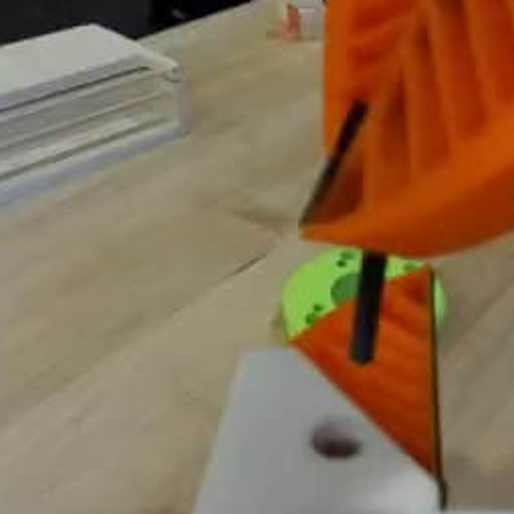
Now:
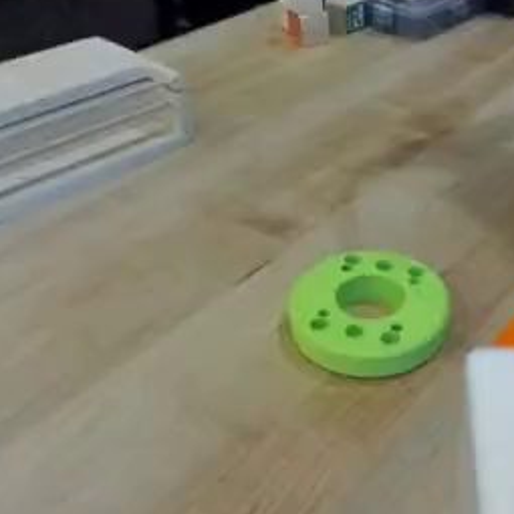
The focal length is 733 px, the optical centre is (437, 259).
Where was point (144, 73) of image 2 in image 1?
[142, 62]
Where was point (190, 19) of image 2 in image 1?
[185, 10]
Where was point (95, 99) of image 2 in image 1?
[92, 87]
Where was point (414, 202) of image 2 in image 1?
hidden
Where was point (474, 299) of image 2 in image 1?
[470, 297]
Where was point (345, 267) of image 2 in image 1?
[341, 262]
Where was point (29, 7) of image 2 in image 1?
out of view
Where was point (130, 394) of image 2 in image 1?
[121, 383]
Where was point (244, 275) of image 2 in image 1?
[239, 267]
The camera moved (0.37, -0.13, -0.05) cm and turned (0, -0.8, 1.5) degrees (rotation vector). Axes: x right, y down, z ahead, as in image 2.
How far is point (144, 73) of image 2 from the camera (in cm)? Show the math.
Same point in image 1: (142, 62)
Lens distortion: small
Corrected for the turn = (142, 62) rotated by (0, 0.8, -1.5) degrees = (149, 71)
Disparity in x = 149 − 144 = 5 px, too small to triangulate
Depth by eye ≈ 53.5 cm
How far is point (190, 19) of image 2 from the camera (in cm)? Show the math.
Same point in image 1: (185, 10)
Lens distortion: small
Corrected for the turn = (185, 10) rotated by (0, 0.8, -1.5) degrees = (190, 18)
Disparity in y = 18 − 19 = -1 px, too small to triangulate
Depth by eye ≈ 273.8 cm
